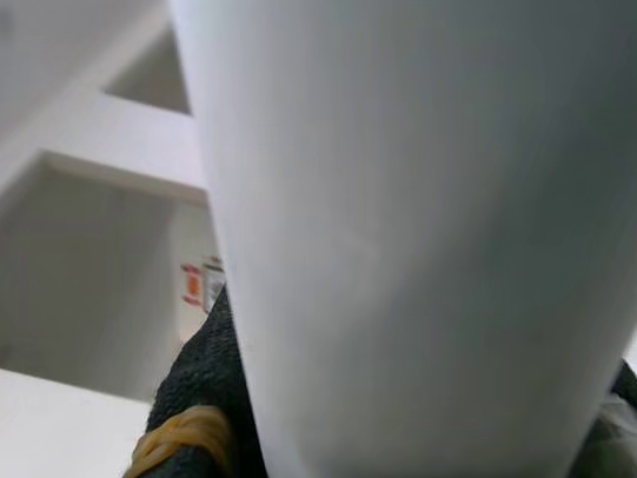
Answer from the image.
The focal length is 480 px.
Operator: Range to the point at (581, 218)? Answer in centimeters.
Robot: 6.5 centimeters
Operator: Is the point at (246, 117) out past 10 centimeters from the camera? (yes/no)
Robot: no
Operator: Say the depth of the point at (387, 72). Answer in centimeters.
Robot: 5.6 centimeters
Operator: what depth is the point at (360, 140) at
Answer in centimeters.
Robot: 6.7 centimeters
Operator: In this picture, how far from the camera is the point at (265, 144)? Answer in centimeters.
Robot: 7.0 centimeters
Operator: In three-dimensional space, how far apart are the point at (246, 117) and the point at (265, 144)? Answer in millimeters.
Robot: 5 millimeters
